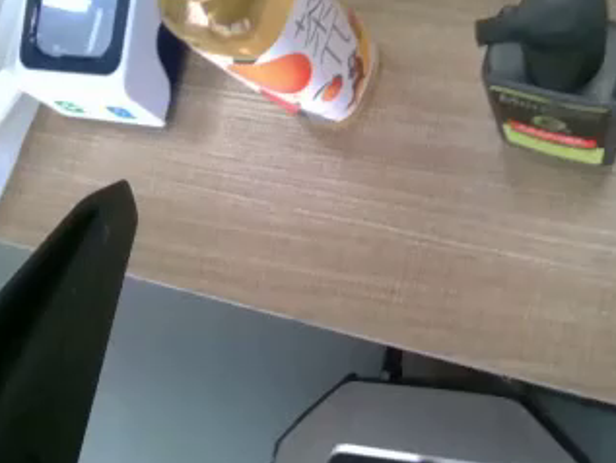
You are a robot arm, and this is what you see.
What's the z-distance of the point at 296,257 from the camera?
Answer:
About 39.9 centimetres.
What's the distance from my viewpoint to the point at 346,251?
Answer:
About 38.6 centimetres.
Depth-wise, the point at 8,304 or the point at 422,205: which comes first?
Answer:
The point at 8,304.
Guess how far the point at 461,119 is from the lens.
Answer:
About 37.2 centimetres.
